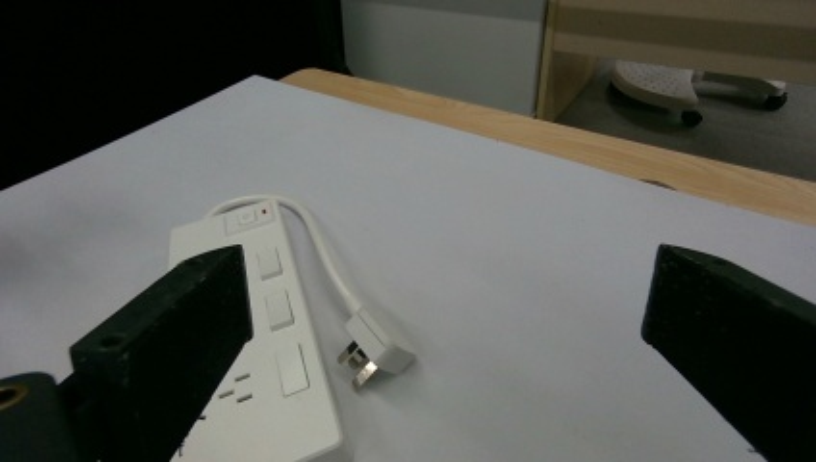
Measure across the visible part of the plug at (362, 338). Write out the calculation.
True span ≈ 3.3 cm
Endpoints: (350, 320), (383, 369)
Span in the image = √((383 − 350)² + (369 − 320)²) = 59 px
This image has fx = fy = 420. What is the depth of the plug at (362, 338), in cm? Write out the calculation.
Distance = focal length × true span / span in the image = 420 × 3.3 / 59 = 23.5 cm
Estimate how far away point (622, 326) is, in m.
0.253
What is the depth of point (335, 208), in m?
0.363
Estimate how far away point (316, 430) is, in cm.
19.7
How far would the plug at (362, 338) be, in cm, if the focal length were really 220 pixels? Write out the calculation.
Distance = focal length × true span / span in the image = 220 × 3.3 / 59 = 12.3 cm
